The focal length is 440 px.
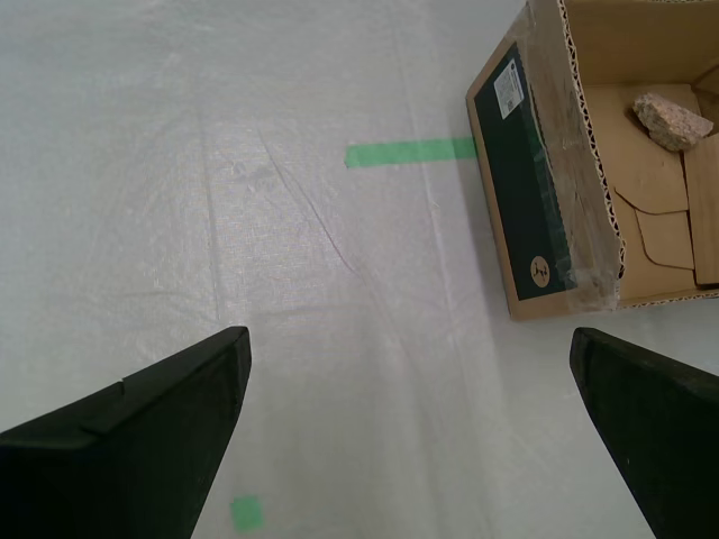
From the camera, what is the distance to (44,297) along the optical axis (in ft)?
0.95

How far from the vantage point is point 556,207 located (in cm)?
26.4

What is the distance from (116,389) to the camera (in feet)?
0.24

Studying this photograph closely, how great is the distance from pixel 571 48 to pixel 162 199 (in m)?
0.27

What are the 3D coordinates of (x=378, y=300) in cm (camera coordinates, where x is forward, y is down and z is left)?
(33.3, 2.1, -0.8)

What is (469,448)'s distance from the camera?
1.071 feet

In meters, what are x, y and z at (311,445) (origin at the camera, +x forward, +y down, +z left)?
(0.308, 0.120, 0.038)

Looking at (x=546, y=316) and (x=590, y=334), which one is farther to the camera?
(x=546, y=316)

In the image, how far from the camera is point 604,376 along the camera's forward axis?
92 millimetres

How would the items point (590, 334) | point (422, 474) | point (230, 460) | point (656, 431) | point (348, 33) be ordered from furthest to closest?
point (348, 33) > point (422, 474) > point (230, 460) > point (590, 334) > point (656, 431)

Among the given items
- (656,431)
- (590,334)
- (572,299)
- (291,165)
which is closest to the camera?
(656,431)

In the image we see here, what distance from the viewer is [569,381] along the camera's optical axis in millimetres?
350

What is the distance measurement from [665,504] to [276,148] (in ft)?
1.05

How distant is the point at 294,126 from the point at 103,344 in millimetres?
208

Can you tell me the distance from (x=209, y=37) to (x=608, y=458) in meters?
0.46

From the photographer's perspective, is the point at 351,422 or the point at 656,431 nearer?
the point at 656,431

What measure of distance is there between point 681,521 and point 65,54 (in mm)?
421

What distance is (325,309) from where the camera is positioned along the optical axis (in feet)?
1.06

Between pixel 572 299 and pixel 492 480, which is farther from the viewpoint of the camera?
pixel 492 480

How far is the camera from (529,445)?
334 millimetres

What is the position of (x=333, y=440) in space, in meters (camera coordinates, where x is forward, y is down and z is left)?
(0.311, 0.118, 0.024)

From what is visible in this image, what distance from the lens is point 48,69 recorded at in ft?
1.04

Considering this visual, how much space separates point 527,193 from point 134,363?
287 millimetres
